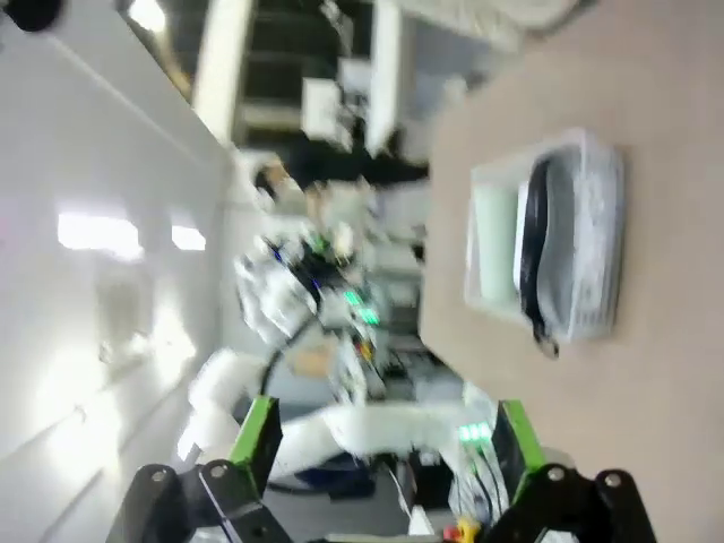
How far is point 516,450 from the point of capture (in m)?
0.105

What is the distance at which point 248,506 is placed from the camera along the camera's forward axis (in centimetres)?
8.2

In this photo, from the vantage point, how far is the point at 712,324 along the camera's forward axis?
22.7cm

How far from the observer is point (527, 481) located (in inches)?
3.55

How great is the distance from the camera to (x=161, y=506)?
78mm

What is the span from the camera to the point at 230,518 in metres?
0.078

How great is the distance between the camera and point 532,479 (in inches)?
3.51

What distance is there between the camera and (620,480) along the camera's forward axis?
0.078 metres

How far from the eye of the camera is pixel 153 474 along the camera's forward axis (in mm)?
84
